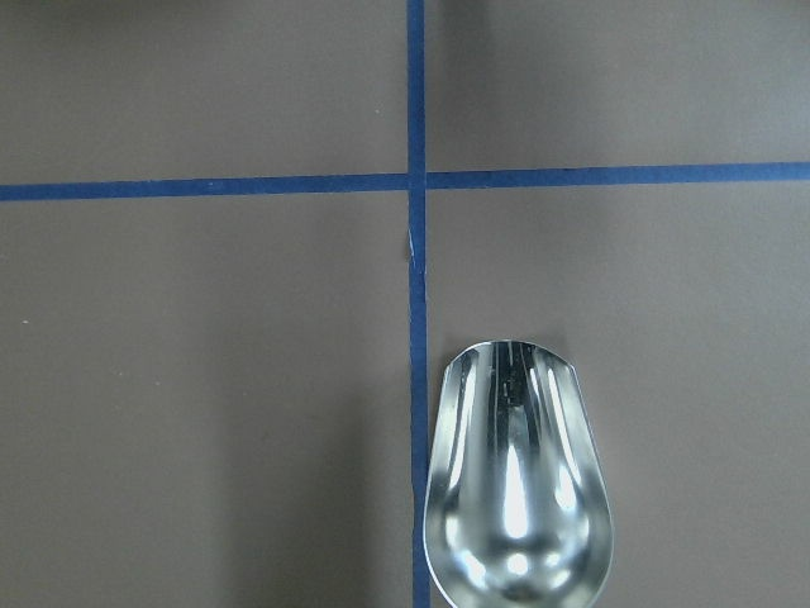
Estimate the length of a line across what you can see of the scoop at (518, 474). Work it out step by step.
Physical size ≈ 9.5 cm
Edges: (428, 474), (601, 474)
Apparent size = 601 - 428 = 173 px
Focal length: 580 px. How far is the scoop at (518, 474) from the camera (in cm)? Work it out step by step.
Distance from the camera = focal length * physical size / apparent size = 580 * 9.5 / 173 = 31.8 cm
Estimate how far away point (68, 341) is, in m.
0.36
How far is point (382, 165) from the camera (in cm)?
34.4
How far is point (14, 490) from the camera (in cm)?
36.0
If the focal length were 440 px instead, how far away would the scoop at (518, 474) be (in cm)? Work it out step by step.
Distance from the camera = focal length * physical size / apparent size = 440 * 9.5 / 173 = 24.2 cm
